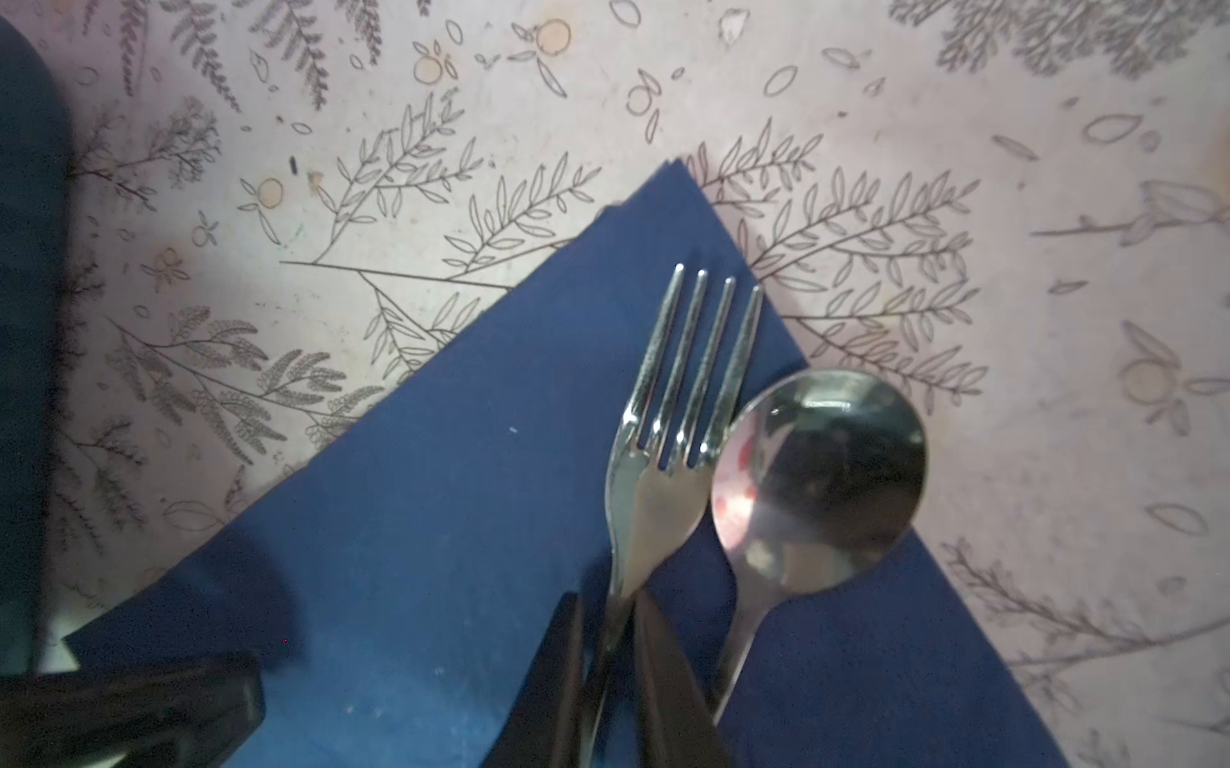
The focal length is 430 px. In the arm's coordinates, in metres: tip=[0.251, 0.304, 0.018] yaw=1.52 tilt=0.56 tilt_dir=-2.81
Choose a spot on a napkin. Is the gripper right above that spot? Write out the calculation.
Napkin: pixel (391, 577)
Going straight down, the gripper lands at: (604, 619)
Gap right in the picture ~ -0.055 m
Gap up in the picture ~ 0.003 m
Picture right, in the arm's axes = (cos(yaw), sin(yaw)) = (cos(1.52), sin(1.52)) = (0.051, 0.999)
Picture up, in the arm's axes = (-sin(yaw), cos(yaw)) = (-0.999, 0.051)
Move = gap right * picture right + gap up * picture up = -0.055 * (0.051, 0.999) + 0.003 * (-0.999, 0.051) = (-0.006, -0.055) m
Goal = tip + move = (0.251, 0.304) + (-0.006, -0.055) = (0.245, 0.249) m
Distance to move = sqrt((-0.006)**2 + (-0.055)**2) = 0.055 m
Lined up (within 0.02 m)? 0.055 >= 0.02, so no
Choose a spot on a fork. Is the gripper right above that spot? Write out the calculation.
Fork: pixel (655, 500)
Going straight down, the gripper lands at: (604, 619)
Gap right in the picture ~ 0.012 m
Gap up in the picture ~ 0.025 m
Picture right, in the arm's axes = (cos(yaw), sin(yaw)) = (cos(1.52), sin(1.52)) = (0.051, 0.999)
Picture up, in the arm's axes = (-sin(yaw), cos(yaw)) = (-0.999, 0.051)
Move = gap right * picture right + gap up * picture up = 0.012 * (0.051, 0.999) + 0.025 * (-0.999, 0.051) = (-0.024, 0.013) m
Goal = tip + move = (0.251, 0.304) + (-0.024, 0.013) = (0.227, 0.317) m
Distance to move = sqrt((-0.024)**2 + 0.013**2) = 0.027 m
Lined up (within 0.02 m)? 0.027 >= 0.02, so no
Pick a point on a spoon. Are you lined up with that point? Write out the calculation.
Spoon: pixel (822, 462)
Going straight down, the gripper lands at: (604, 619)
Gap right in the picture ~ 0.044 m
Gap up in the picture ~ 0.034 m
Picture right, in the arm's axes = (cos(yaw), sin(yaw)) = (cos(1.52), sin(1.52)) = (0.051, 0.999)
Picture up, in the arm's axes = (-sin(yaw), cos(yaw)) = (-0.999, 0.051)
Move = gap right * picture right + gap up * picture up = 0.044 * (0.051, 0.999) + 0.034 * (-0.999, 0.051) = (-0.032, 0.046) m
Goal = tip + move = (0.251, 0.304) + (-0.032, 0.046) = (0.219, 0.350) m
Distance to move = sqrt((-0.032)**2 + 0.046**2) = 0.056 m
Lined up (within 0.02 m)? 0.056 >= 0.02, so no
